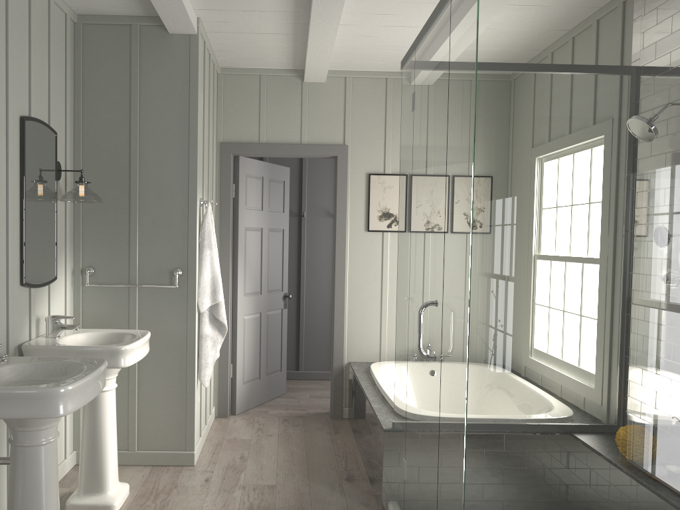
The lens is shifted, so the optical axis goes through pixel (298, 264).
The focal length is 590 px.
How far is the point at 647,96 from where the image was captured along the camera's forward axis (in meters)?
1.81

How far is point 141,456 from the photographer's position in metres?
3.69

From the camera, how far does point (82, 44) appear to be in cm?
358

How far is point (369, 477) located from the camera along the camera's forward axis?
11.6 ft

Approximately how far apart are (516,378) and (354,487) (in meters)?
1.88

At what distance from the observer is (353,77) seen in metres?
4.65

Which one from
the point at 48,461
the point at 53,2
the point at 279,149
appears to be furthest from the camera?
the point at 279,149

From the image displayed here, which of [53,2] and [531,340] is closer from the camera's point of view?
[531,340]

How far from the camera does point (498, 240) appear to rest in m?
1.83

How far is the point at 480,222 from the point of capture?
1.82m

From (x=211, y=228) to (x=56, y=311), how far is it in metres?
1.05

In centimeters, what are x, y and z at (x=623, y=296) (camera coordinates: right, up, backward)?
(102, -10, -184)

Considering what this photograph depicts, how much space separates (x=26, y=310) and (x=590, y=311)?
8.43 ft

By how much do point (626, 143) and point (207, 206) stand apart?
2.55m

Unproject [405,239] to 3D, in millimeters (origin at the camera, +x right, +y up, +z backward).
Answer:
(515, 120, -2836)

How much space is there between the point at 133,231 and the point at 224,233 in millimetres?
1109

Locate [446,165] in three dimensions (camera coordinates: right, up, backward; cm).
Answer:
(53, 36, -212)

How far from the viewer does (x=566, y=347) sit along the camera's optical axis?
1.84 metres

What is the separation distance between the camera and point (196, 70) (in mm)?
3606

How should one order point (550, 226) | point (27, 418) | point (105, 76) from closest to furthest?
point (550, 226) < point (27, 418) < point (105, 76)

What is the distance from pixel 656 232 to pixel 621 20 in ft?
2.17

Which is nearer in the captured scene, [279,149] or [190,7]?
[190,7]

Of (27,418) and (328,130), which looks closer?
(27,418)
